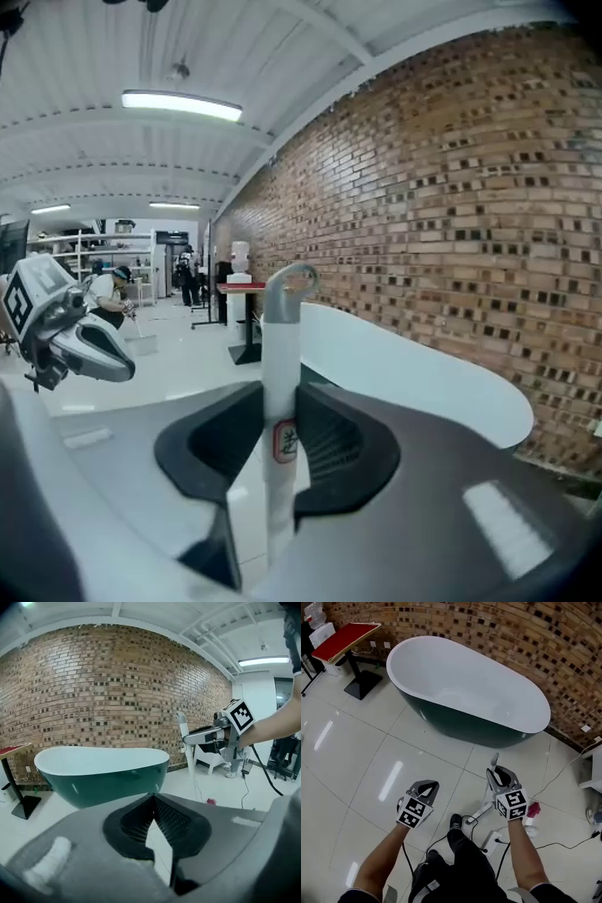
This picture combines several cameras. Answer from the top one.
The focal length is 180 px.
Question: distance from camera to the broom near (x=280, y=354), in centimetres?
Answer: 10.2 centimetres.

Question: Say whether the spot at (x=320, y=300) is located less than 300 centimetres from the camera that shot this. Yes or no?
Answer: Yes.

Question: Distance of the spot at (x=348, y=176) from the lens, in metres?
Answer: 1.123 metres.

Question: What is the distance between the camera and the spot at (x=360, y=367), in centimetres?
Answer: 110.3 centimetres.

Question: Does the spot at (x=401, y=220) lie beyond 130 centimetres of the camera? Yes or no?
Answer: No.

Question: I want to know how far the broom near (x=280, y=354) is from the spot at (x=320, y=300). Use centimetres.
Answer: 138.7 centimetres.

